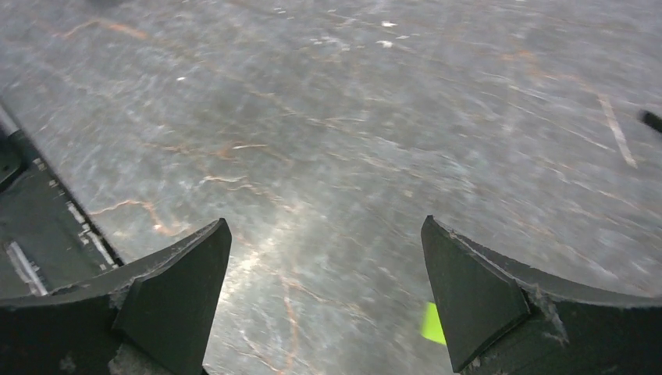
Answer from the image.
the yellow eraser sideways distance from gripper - right 75 mm
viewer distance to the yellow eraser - 242 mm
